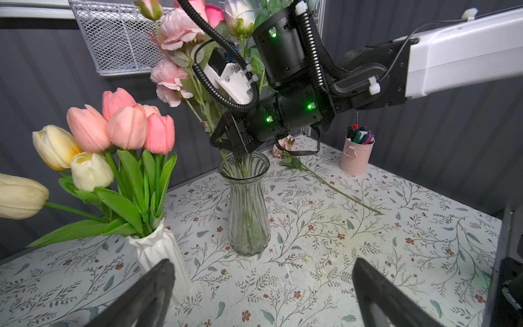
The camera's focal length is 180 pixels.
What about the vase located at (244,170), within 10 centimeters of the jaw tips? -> no
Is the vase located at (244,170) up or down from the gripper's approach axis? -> down
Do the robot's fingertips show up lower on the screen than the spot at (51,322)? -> no
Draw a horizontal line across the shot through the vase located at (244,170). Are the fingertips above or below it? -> below
